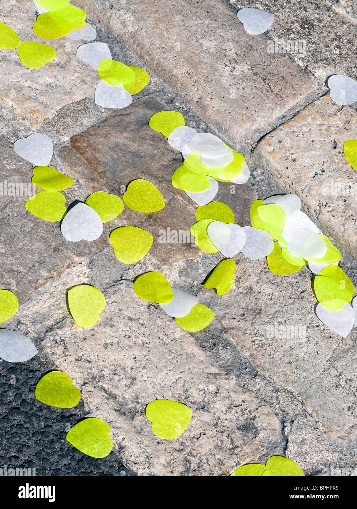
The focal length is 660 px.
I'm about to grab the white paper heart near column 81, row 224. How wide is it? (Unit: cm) Around 4.9 cm, I'd say.
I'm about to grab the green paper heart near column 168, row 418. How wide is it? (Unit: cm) Around 4.7 cm, I'd say.
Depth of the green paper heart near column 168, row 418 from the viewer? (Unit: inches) I'd estimate 27.1 in.
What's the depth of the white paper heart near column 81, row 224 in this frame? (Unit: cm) Close to 78.2 cm.
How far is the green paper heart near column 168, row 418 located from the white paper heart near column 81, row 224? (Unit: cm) Roughly 24.9 cm.
